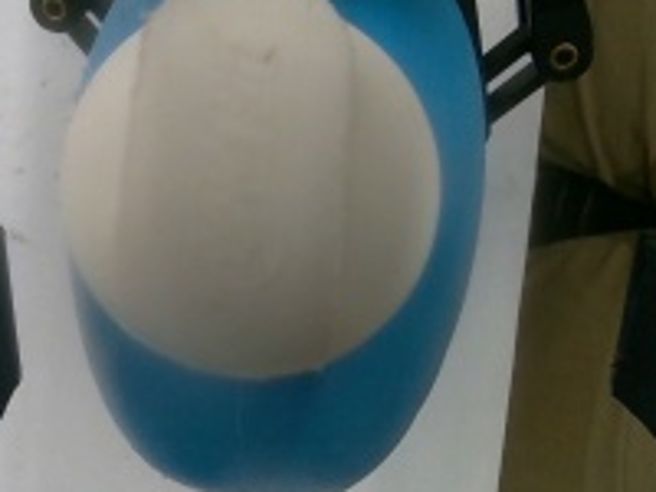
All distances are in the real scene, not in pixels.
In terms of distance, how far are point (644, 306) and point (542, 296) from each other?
1.169 feet

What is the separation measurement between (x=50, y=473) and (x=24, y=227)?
10.4 cm

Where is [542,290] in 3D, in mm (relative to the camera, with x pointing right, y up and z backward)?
(126, -26, -446)

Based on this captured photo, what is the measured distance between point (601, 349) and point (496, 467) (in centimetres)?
13.1

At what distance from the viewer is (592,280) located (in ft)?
1.383

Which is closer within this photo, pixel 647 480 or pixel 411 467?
pixel 411 467

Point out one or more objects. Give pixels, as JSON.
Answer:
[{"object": "white cap", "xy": [254, 178]}]

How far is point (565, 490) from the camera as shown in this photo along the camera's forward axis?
1.389 ft

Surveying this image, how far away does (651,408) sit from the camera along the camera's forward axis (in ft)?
0.319

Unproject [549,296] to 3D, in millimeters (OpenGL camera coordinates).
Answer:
(128, -29, -440)

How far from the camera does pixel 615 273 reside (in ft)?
1.368

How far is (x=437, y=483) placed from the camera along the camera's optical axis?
0.304 meters

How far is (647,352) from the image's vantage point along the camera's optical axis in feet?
0.319

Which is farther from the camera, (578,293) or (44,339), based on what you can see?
(578,293)

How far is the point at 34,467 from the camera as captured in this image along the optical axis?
0.951ft

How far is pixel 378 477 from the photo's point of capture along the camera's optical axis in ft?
0.990

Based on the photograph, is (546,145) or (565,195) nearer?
(546,145)

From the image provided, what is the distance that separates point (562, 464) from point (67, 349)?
0.282 metres
